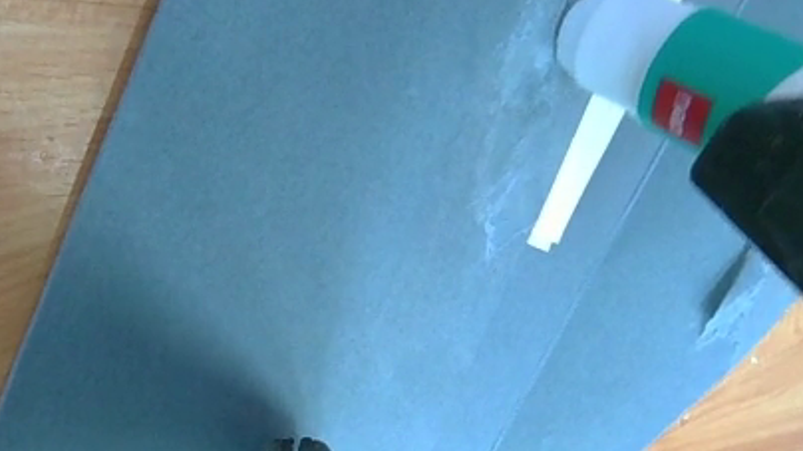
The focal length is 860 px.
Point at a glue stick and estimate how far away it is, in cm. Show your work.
Location: (676, 60)
Endpoints: (698, 144), (744, 22)
Size in pixels = sqrt((744 - 698)**2 + (144 - 22)**2) = 130 px
Actual size ~ 1.8 cm
Depth = focal length * actual size / size in pixels = 860 * 1.8 / 130 = 11.9 cm
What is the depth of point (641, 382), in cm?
20.0
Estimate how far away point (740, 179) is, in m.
0.113
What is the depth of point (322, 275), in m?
0.138
